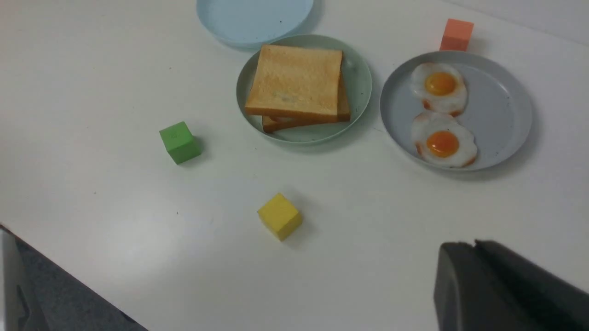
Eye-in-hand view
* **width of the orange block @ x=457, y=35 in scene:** 0.034 metres
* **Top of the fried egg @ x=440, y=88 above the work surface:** 0.015 metres
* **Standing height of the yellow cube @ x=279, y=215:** 0.035 metres
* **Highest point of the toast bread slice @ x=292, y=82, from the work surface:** 0.052 metres
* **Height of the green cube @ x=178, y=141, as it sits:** 0.034 metres
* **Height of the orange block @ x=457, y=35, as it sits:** 0.039 metres
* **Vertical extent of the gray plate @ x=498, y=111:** 0.016 metres
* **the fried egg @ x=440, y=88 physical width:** 0.074 metres
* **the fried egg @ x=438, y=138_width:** 0.078 metres
